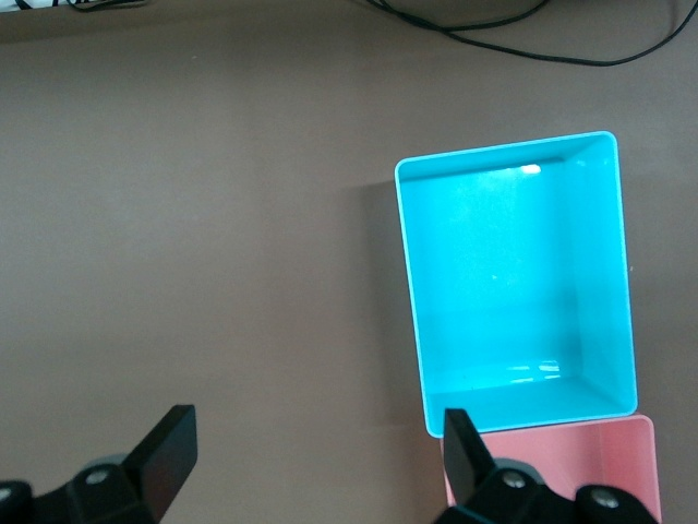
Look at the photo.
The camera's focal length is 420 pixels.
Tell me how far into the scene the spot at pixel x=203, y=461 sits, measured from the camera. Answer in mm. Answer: Approx. 602 millimeters.
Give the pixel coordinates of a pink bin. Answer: x=567, y=469
